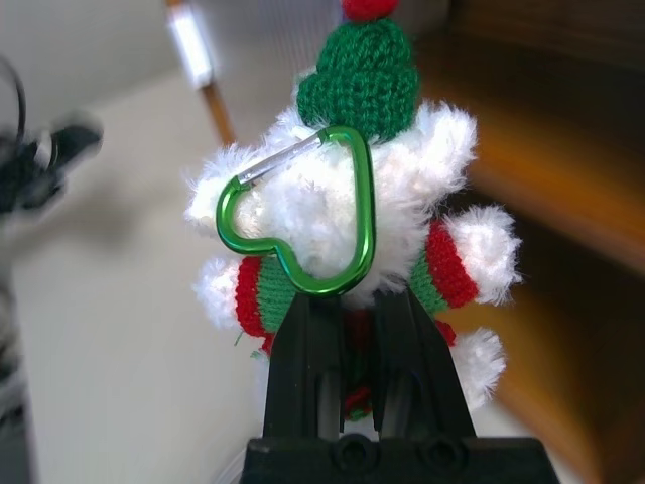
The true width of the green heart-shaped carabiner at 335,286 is 3.3 centimeters.
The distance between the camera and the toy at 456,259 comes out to 9.7 centimeters.
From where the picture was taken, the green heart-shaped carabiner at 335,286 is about 8.3 centimeters away.
